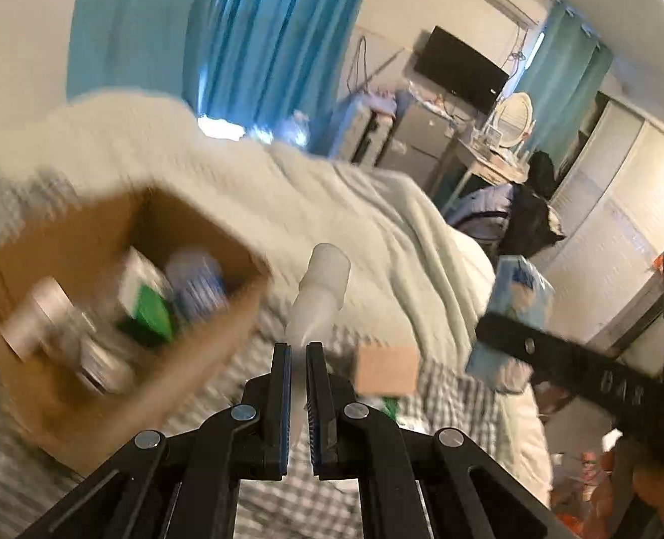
Prompt: What's the depth to the spot at (61, 159) (cm)? Leave out the unit.
Response: 40.1

Prompt: What's the depth to the spot at (393, 474) (cm)? Leave out the unit.
Response: 5.3

Prompt: What's the depth to the spot at (443, 365) (cm)? Leave out the unit.
Response: 48.9

Prompt: What's the depth to the spot at (52, 117) (cm)? Leave out the unit.
Response: 43.5

Prompt: What's the depth to the spot at (499, 234) (cm)? Leave out the unit.
Response: 170.3

Prompt: What's the depth to the spot at (307, 77) (cm)? Leave out the unit.
Response: 192.7

